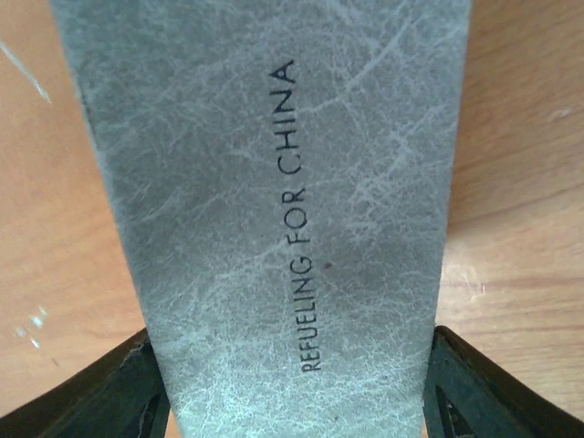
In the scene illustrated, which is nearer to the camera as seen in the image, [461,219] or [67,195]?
[461,219]

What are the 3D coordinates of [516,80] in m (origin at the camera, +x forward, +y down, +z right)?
(0.086, -0.033, 0.055)

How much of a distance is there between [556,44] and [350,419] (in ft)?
0.342

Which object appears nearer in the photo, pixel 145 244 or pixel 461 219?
pixel 145 244

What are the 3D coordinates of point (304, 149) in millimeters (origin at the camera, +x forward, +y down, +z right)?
(64, -12, 2)

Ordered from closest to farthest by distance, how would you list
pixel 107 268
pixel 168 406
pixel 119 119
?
pixel 119 119 → pixel 168 406 → pixel 107 268

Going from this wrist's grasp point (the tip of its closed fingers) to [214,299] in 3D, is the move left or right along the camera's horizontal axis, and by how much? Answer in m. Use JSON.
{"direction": "left", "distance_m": 0.018}

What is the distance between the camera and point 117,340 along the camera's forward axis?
16.3 cm

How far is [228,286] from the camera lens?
0.075 metres

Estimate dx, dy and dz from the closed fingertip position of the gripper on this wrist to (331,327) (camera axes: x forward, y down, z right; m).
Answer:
(-0.016, -0.008, 0.007)

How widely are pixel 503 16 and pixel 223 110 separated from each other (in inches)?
2.75

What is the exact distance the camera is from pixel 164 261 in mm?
72

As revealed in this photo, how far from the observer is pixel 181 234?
0.070 meters

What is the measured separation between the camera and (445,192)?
0.221 ft

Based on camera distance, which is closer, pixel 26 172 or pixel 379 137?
pixel 379 137

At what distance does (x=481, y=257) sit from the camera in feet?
0.353

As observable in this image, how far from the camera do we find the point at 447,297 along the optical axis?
0.380 feet

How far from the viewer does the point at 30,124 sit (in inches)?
4.85

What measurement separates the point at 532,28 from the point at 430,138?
1.82 inches

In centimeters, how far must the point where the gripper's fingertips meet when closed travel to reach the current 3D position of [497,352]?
7.4

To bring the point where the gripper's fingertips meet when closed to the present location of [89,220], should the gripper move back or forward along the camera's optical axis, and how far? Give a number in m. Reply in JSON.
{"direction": "forward", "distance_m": 0.040}

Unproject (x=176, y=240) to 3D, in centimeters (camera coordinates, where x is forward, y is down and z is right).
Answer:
(7.1, 0.5, -2.3)

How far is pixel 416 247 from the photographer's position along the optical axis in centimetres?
7.2

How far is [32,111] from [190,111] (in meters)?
0.094

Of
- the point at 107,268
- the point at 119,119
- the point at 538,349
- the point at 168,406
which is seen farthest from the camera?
the point at 107,268
